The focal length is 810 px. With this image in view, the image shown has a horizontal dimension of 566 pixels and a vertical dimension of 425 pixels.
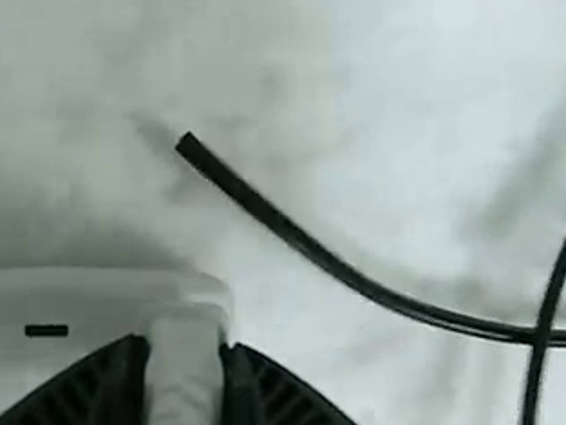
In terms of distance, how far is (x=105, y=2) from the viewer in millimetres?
153

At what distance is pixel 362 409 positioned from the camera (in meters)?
0.17

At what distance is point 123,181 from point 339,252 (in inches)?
1.84

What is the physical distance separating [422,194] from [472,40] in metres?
0.03

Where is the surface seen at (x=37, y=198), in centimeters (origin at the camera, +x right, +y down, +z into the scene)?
(-4.6, -0.3, 15.0)

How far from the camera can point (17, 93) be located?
0.485 feet

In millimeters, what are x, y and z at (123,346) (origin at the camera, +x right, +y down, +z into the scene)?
(-25, 21, 128)

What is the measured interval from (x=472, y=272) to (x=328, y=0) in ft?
0.21

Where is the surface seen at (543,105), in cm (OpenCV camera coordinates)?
(5.6, -2.3, 18.5)

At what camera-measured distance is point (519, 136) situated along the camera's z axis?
0.601ft

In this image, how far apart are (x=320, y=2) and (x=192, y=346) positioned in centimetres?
7.8

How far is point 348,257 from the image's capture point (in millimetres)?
171

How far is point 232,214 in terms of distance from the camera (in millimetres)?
164

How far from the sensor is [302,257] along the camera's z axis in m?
0.17

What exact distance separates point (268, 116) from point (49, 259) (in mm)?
52

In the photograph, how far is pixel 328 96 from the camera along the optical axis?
170 millimetres

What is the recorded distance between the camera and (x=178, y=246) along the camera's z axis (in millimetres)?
160

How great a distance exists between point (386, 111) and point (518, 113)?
3.1cm
